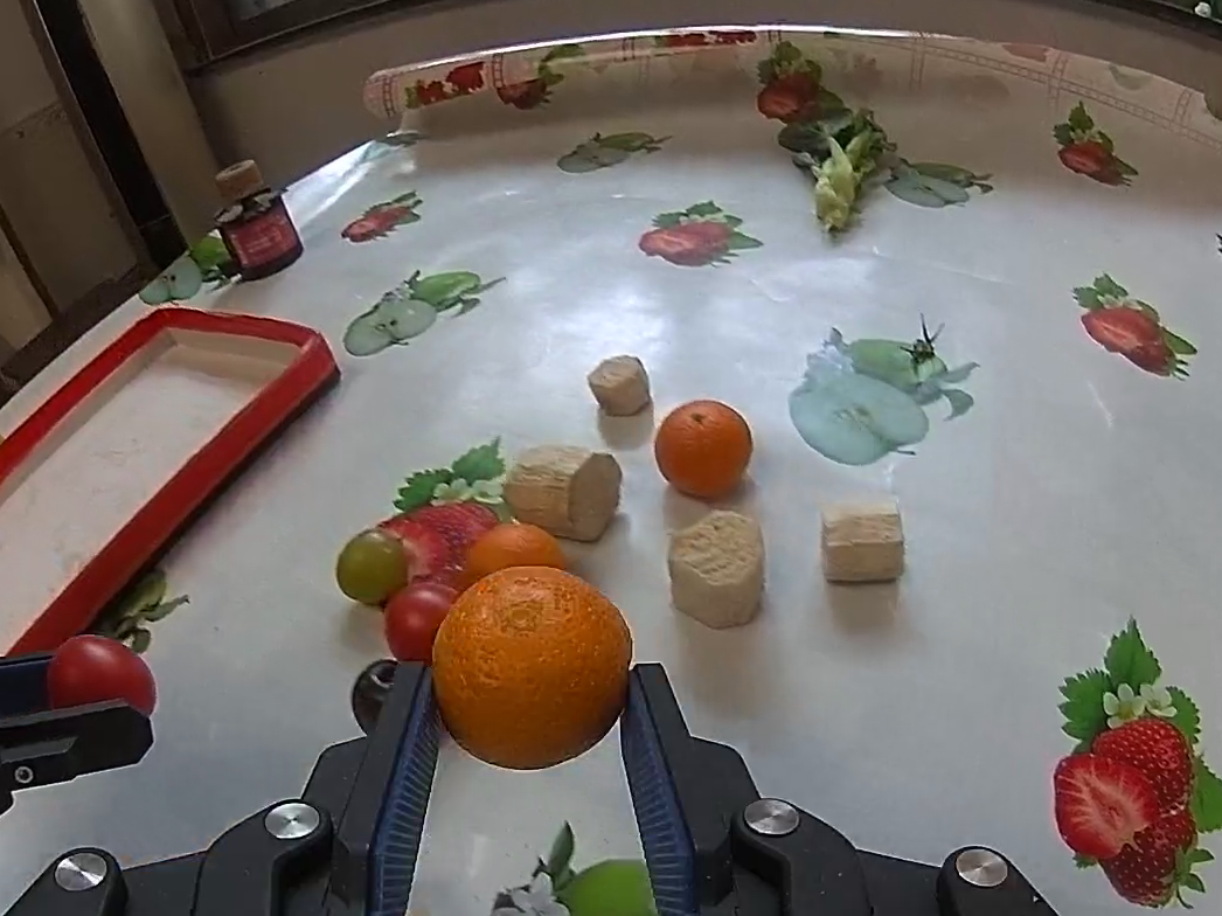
the small orange fruit at (703, 439) est. width ... 4 cm.
the small red tomato at (87, 672) or the small orange fruit at (703, 439) farther away ... The small orange fruit.
